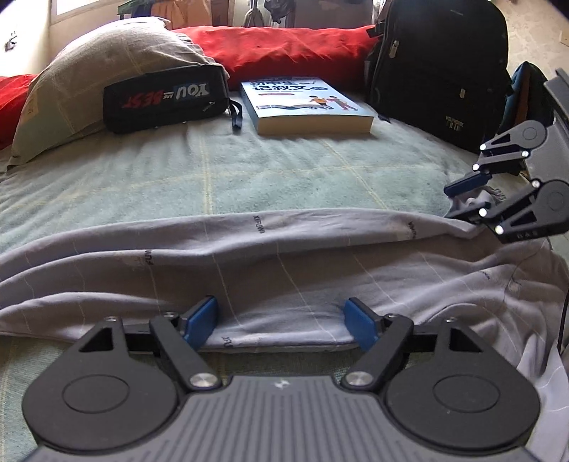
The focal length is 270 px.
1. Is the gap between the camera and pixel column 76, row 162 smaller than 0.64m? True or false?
true
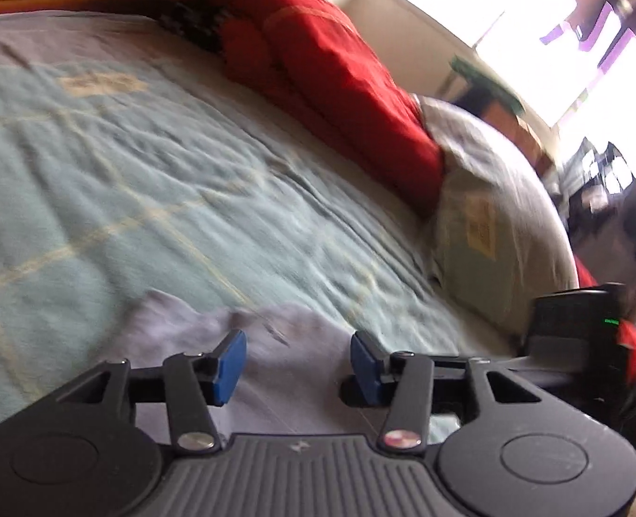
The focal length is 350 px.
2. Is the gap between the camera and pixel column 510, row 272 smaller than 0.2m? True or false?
false
